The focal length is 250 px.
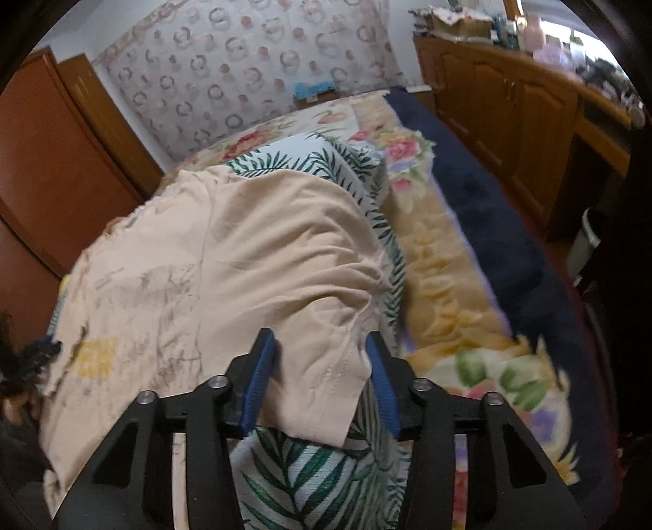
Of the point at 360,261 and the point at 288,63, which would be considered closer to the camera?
the point at 360,261

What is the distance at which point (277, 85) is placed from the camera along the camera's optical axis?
5.054 ft

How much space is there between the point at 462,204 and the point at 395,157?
0.877 ft

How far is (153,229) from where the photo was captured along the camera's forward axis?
10.52 inches

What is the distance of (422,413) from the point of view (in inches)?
2.47

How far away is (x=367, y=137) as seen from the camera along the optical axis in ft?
2.506

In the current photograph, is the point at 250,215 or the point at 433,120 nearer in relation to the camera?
the point at 250,215

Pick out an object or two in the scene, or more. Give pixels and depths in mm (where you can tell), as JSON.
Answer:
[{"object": "shirt", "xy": [244, 253], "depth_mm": 165}, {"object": "floral blanket", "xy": [443, 261], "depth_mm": 412}, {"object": "wooden wardrobe", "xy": [49, 171]}]

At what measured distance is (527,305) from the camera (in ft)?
0.999

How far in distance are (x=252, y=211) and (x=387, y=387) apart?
0.152 m

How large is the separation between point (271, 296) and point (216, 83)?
212.4 centimetres

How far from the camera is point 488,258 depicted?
0.379 m

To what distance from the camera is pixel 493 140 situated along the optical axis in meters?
0.966

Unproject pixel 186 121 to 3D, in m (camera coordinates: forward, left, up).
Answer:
(1.668, 1.138, 1.269)

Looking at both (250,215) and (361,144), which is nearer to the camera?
(250,215)

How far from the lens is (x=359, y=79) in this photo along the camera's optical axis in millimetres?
1497

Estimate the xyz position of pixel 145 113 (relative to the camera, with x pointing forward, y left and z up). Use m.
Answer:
(1.496, 1.537, 1.377)

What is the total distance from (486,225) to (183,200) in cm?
52.7
